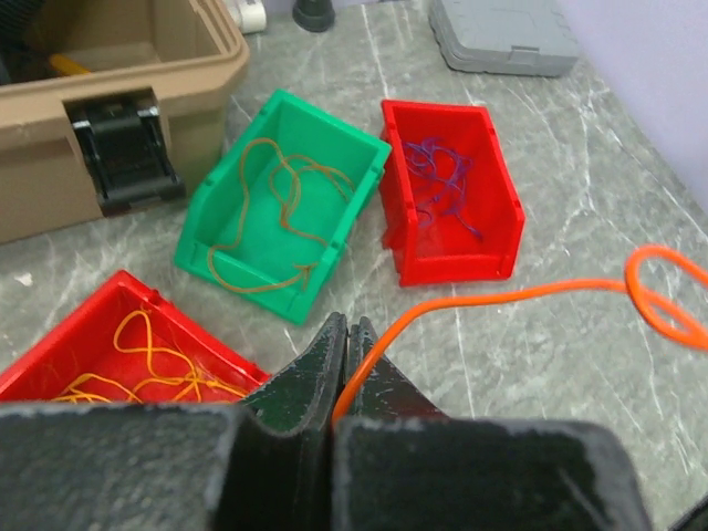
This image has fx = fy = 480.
**Question:** Compute the depth of the point at (x=87, y=167) in camera coordinates.
A. 31.2cm B. 67.1cm
**Answer:** A. 31.2cm

**Question:** Is the distance from the camera to the point at (x=174, y=356) greater than the distance to the point at (x=510, y=138)?
A. No B. Yes
**Answer:** A. No

**Question:** what depth is the point at (x=291, y=350) at
A. 19.4cm B. 42.4cm C. 8.9cm D. 4.1cm
**Answer:** B. 42.4cm

